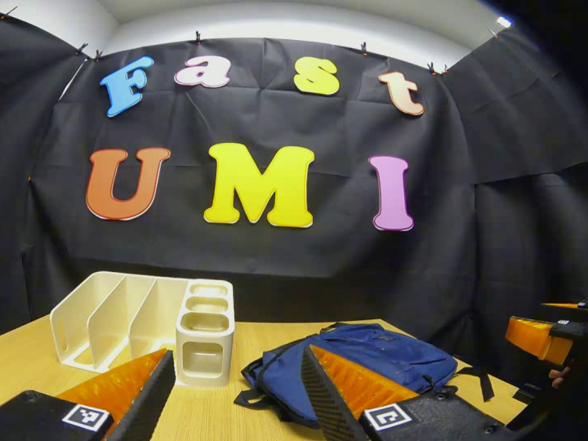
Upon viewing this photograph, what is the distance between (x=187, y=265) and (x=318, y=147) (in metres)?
0.636

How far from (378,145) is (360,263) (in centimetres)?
49.0

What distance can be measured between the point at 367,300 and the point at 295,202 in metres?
0.456

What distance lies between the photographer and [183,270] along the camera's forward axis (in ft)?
2.402

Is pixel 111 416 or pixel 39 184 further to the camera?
pixel 39 184

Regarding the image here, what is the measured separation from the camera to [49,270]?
0.610 m

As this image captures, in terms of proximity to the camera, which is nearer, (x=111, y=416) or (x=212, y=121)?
(x=111, y=416)

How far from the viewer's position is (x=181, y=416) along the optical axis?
244mm

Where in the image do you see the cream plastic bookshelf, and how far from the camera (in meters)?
[143, 323], 0.395 meters

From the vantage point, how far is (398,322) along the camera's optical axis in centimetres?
76.4

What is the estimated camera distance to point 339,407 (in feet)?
0.242

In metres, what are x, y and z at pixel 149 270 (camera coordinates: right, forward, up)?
(-0.452, 0.705, -0.175)

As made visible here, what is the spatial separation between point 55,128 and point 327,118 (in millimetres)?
1105

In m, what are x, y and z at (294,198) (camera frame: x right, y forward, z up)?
(0.003, 0.845, 0.080)

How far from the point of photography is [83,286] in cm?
40.8

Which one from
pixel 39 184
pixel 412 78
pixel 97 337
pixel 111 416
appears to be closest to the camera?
pixel 111 416

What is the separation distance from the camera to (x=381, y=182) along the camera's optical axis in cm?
86.9

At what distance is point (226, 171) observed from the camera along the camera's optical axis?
82.2 cm
